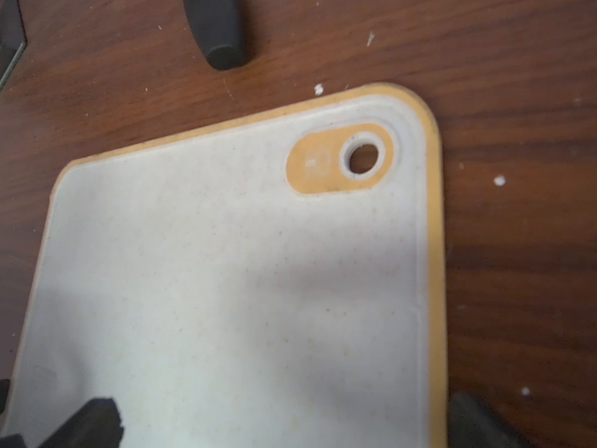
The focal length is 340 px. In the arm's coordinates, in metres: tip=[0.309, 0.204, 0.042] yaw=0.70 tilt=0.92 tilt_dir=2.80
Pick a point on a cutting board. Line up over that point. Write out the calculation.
Cutting board: pixel (239, 292)
Going straight down, the gripper lands at: (312, 389)
Gap right in the image ≈ -0.032 m
Gap up in the image ≈ 0.031 m
Image right, in the arm's axes = (cos(yaw), sin(yaw)) = (cos(0.70), sin(0.70)) = (0.765, 0.644)
Image up, in the arm's axes = (-sin(yaw), cos(yaw)) = (-0.644, 0.765)
Move = gap right × image right + gap up × image up = -0.032 × (0.765, 0.644) + 0.031 × (-0.644, 0.765) = (-0.044, 0.003) m
Target = tip + move = (0.309, 0.204) + (-0.044, 0.003) = (0.265, 0.207) m
Distance to move = √((-0.044)² + 0.003²) = 0.044 m
Already lined up (within 0.02 m)? 0.044 ≥ 0.02, so no
